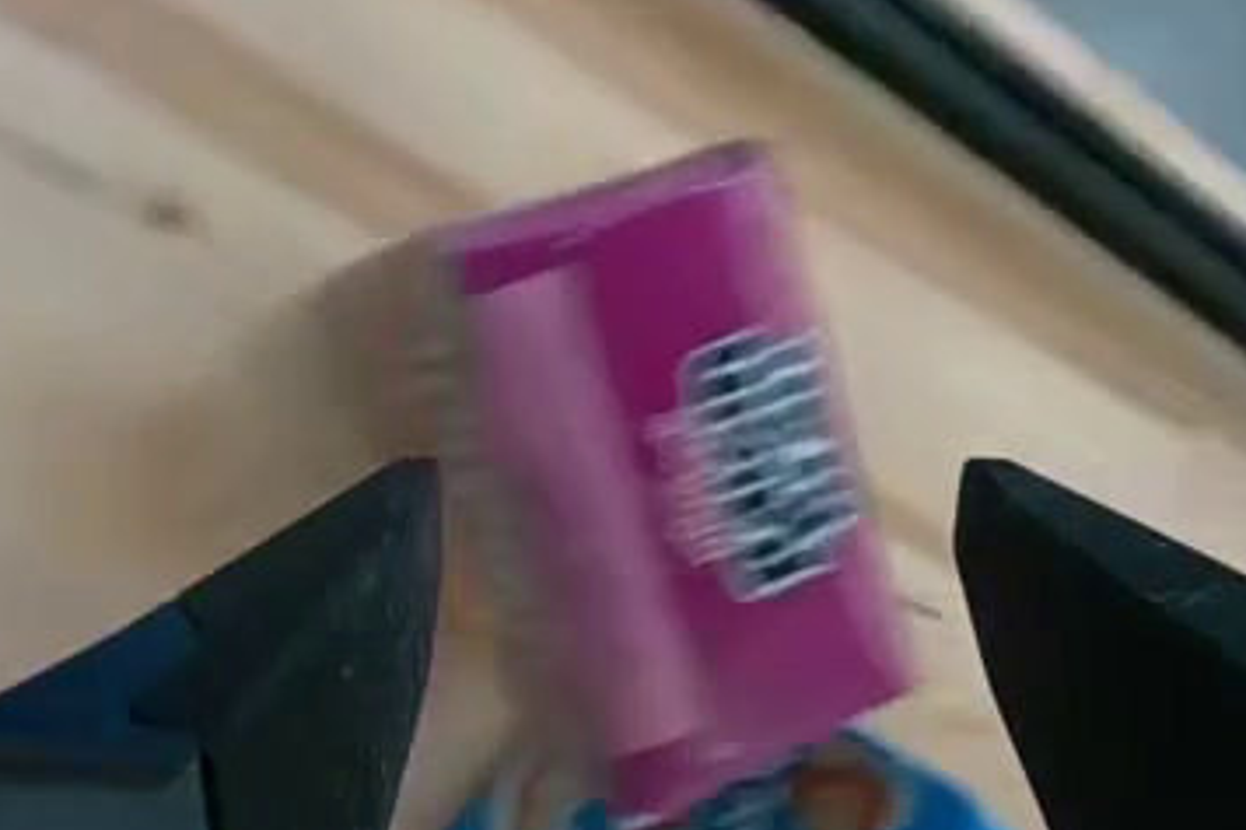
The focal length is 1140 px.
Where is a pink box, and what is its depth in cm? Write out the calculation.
Location: (649, 425)
Edges: (578, 192), (735, 777)
Apparent size = sqrt((735 - 578)**2 + (777 - 192)**2) = 606 px
Actual size ~ 7.2 cm
Distance from the camera = focal length * actual size / apparent size = 1140 * 7.2 / 606 = 13.5 cm
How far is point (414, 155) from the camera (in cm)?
24.8
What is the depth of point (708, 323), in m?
0.133
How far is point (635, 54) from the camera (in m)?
0.266
